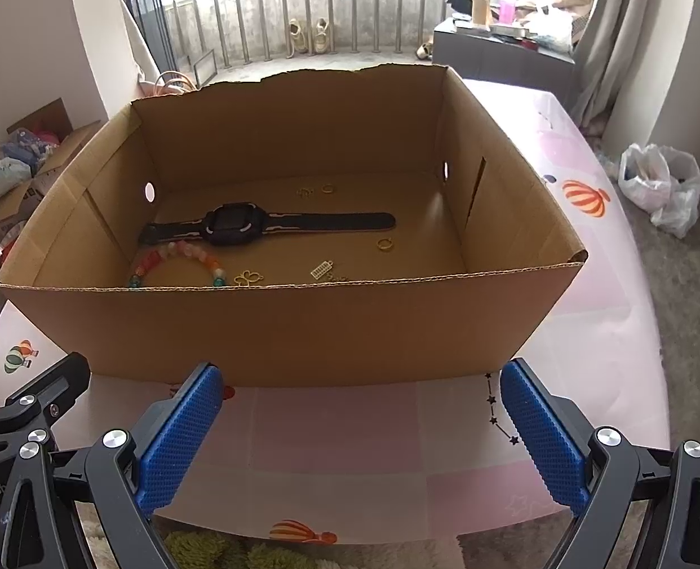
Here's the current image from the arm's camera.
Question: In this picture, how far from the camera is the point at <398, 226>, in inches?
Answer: 11.2 inches or so.

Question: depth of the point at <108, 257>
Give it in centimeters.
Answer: Close to 23.9 centimeters.

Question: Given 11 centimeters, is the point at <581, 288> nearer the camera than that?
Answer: no

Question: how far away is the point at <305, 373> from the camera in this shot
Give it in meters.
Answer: Looks like 0.181 meters.

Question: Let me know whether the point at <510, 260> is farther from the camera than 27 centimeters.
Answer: no

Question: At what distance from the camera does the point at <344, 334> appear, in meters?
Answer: Roughly 0.143 meters from the viewpoint.

